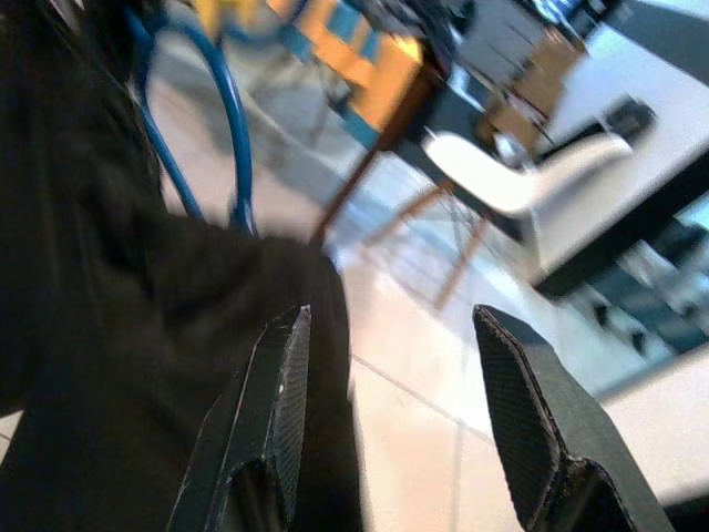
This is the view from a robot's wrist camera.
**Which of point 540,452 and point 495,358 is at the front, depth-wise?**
point 540,452

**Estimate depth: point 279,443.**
Estimated at 7.4 centimetres.

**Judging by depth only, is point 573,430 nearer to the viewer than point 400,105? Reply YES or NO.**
YES

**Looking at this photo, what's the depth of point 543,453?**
Somewhere near 7.1 centimetres.

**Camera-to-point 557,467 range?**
Depth: 6.8 centimetres.

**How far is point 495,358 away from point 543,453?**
They're about 2.6 centimetres apart.

